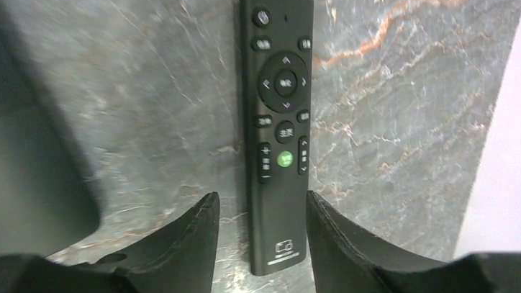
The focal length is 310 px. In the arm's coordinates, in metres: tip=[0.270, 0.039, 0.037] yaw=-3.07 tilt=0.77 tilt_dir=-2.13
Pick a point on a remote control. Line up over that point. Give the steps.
Remote control: pixel (276, 16)
Going straight down, the gripper lands at: (237, 181)
Offset right in the image: about 0.016 m
Offset up in the image: about 0.084 m
Image right, in the arm's axes = (cos(yaw), sin(yaw)) = (cos(-3.07), sin(-3.07)) = (-0.997, -0.072)
Image up, in the arm's axes = (-sin(yaw), cos(yaw)) = (0.072, -0.997)
Move = offset right * image right + offset up * image up = 0.016 * (-0.997, -0.072) + 0.084 * (0.072, -0.997) = (-0.010, -0.085) m
Target = tip + move = (0.270, 0.039) + (-0.010, -0.085) = (0.260, -0.046) m
Distance to move = sqrt((-0.010)^2 + (-0.085)^2) = 0.086 m
Already lined up (within 0.02 m)? 0.086 >= 0.02, so no
